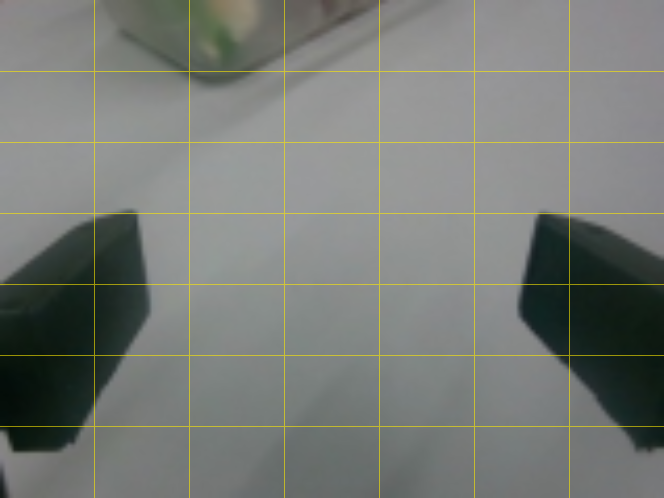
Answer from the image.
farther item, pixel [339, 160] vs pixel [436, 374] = pixel [339, 160]
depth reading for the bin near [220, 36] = 232 mm
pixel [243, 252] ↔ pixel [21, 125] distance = 166 mm
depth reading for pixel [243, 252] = 177 mm
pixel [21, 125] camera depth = 239 mm
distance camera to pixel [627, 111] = 231 mm
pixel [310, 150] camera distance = 217 mm
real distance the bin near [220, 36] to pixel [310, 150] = 81 mm
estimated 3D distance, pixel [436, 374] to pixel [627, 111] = 180 mm
